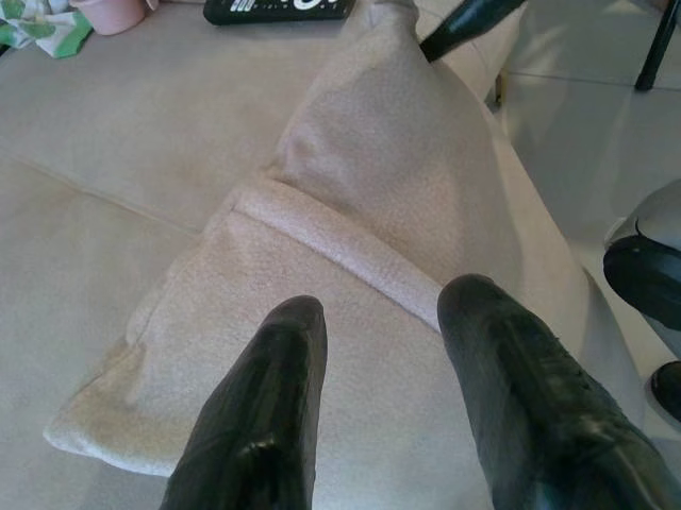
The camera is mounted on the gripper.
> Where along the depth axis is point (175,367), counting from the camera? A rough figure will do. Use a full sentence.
The distance between the lens and point (175,367) is 18 centimeters.
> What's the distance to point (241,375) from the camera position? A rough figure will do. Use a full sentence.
The z-distance from the camera to point (241,375) is 7 centimeters.
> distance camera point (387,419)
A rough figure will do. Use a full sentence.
The camera's distance to point (387,419) comes out to 18 centimeters.
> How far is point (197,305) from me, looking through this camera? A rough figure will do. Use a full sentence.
From where the picture was taken, point (197,305) is about 19 centimeters away.
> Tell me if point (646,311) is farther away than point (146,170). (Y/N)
N
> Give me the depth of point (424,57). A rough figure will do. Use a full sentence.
The image puts point (424,57) at a depth of 22 centimeters.
